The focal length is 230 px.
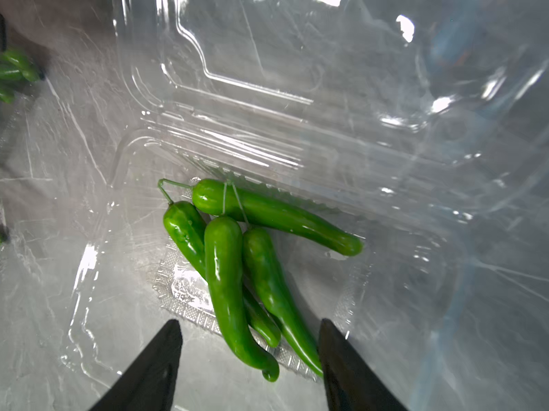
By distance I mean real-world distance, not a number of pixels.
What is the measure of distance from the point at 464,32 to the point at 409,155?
80mm

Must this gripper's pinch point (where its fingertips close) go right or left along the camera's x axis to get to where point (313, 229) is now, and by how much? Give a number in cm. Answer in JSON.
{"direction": "right", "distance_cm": 3.4}

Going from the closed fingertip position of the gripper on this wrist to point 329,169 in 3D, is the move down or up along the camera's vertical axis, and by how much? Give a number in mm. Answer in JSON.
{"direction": "up", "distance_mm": 72}

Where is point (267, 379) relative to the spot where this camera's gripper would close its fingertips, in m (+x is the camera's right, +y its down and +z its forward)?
(0.005, 0.059, 0.060)

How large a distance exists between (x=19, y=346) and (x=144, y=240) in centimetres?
14.4

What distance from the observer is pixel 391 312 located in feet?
0.528

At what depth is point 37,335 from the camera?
6.81 inches

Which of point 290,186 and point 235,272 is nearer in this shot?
point 235,272

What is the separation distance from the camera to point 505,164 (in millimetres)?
159

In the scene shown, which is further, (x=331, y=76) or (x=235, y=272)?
(x=331, y=76)

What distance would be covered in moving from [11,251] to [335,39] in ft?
1.002

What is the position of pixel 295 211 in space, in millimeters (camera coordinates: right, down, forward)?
(12, 4, 149)

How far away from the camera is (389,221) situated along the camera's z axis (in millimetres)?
161

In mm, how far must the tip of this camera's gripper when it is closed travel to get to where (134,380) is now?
45

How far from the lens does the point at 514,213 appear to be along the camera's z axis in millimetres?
158

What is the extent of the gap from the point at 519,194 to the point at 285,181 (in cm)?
14.0

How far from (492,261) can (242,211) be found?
0.157m

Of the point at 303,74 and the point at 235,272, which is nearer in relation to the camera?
the point at 235,272

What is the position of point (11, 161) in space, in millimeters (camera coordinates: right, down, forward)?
(-231, -36, 176)

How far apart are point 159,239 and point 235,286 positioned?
2.96 inches

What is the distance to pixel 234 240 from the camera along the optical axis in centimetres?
13.5

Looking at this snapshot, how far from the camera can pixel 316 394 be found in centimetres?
16.3

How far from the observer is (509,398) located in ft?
0.517

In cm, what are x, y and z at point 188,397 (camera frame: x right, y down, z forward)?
(-6.4, 13.2, 16.6)

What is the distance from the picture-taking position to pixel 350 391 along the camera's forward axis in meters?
0.071
